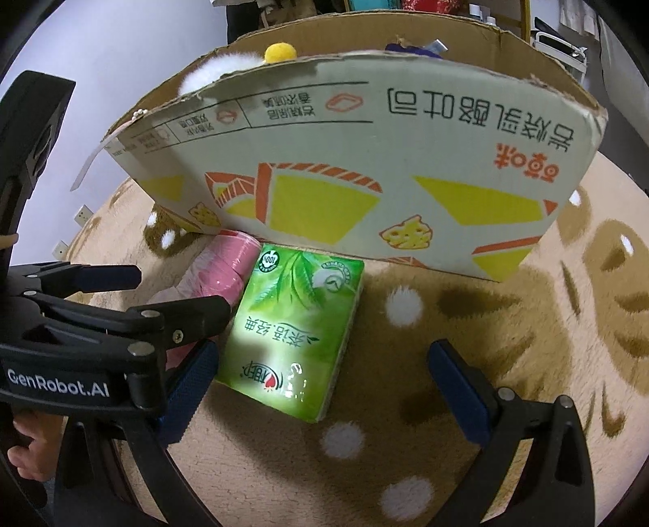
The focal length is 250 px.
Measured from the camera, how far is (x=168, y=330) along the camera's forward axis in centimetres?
7.5

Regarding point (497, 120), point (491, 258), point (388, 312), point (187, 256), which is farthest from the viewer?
point (187, 256)

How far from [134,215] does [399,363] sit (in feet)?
0.981

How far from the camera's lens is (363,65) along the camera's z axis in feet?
0.148

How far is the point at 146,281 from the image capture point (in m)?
0.173

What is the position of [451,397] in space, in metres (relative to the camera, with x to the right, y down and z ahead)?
(0.049, 0.049, 0.078)

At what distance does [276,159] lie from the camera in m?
0.087

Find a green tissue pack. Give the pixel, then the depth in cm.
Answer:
(292,328), 9.9 cm

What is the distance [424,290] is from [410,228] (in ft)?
0.132

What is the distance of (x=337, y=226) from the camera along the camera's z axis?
118 millimetres

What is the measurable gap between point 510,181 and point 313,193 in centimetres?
7.5

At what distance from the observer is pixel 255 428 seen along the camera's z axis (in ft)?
0.350

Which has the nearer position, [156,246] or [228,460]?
[228,460]

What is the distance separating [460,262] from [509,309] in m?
0.040

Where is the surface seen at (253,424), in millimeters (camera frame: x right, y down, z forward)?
(-36, 80, 108)

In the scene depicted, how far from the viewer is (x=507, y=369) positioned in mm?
93

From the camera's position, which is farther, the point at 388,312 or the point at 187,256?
the point at 187,256

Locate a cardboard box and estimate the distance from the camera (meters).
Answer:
(365, 170), 0.080 meters

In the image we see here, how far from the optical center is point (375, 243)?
12.2 centimetres
